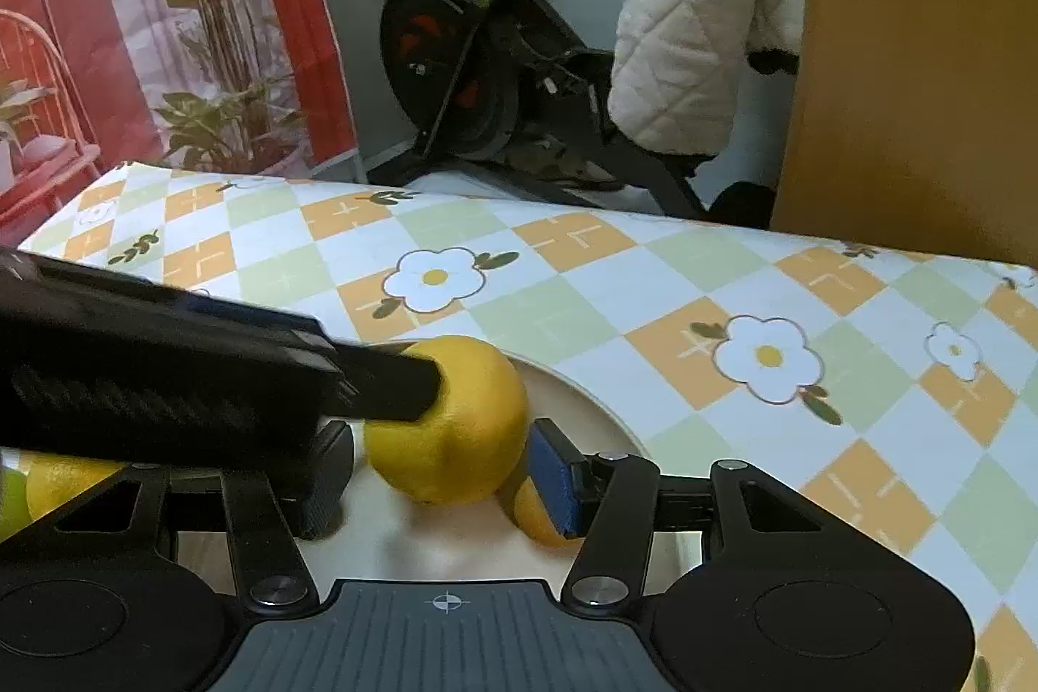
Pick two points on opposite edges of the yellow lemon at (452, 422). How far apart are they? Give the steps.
Actual span ≈ 5.5 cm
Opposite edges: (412, 497), (493, 346)
Apparent span = √((493 - 412)² + (497 - 346)²) = 171 px
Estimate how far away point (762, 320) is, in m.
0.238
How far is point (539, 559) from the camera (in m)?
0.170
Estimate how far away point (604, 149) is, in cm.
92.8
